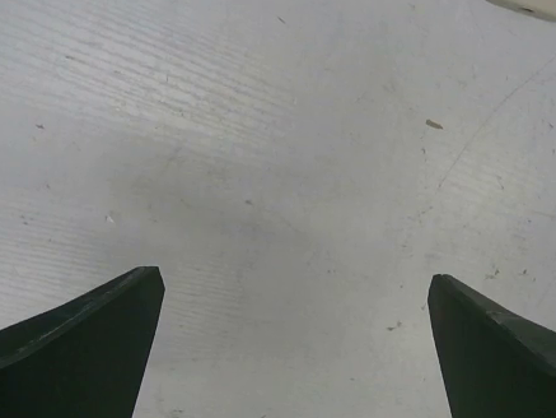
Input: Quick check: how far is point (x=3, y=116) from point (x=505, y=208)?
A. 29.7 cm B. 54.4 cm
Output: A
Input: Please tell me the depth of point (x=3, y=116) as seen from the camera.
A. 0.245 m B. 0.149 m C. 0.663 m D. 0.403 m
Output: A
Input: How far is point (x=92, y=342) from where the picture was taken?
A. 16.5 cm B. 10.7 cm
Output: B
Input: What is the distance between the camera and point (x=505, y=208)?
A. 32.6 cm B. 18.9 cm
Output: A
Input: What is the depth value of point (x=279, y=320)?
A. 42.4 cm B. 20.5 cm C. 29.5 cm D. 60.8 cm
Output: C
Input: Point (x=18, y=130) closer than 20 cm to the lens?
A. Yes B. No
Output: B
